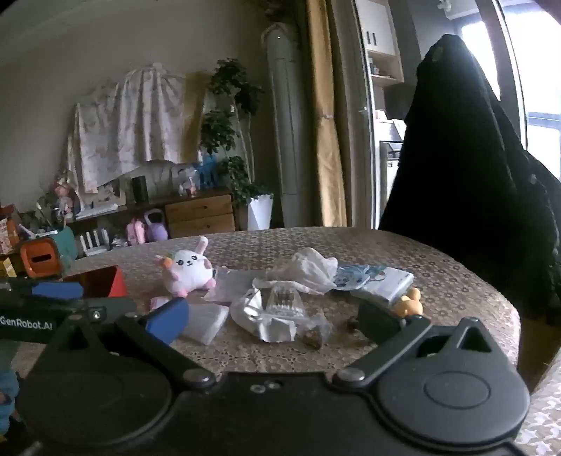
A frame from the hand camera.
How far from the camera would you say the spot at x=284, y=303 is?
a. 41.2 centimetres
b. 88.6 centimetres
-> a
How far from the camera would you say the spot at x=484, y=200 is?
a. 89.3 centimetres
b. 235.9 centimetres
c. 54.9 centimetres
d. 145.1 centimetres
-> c
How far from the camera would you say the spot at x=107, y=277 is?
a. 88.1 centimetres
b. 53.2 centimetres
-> b
